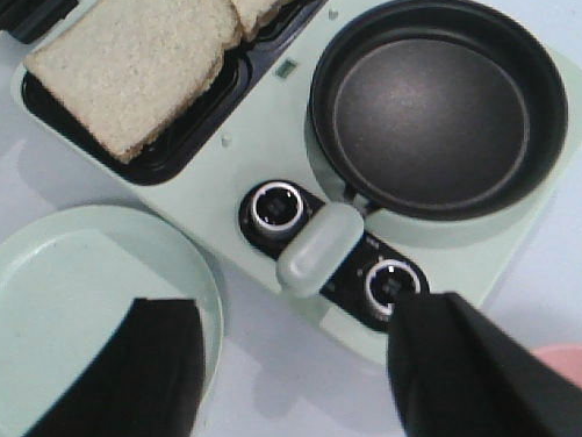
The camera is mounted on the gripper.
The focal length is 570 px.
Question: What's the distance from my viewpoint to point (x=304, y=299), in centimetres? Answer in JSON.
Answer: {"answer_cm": 36}

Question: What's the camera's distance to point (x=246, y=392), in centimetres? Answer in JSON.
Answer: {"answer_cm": 40}

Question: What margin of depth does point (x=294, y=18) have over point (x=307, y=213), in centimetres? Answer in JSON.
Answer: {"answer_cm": 6}

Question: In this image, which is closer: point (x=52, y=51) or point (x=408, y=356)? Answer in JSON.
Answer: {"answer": "point (x=408, y=356)"}

